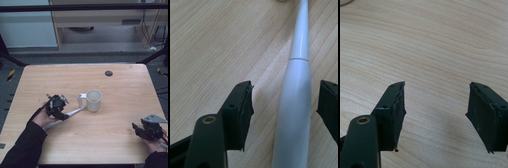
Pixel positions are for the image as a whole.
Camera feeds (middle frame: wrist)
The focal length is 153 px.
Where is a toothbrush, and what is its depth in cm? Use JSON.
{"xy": [294, 105], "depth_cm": 11.3}
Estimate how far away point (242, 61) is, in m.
0.14
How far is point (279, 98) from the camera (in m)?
0.12
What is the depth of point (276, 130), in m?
0.12
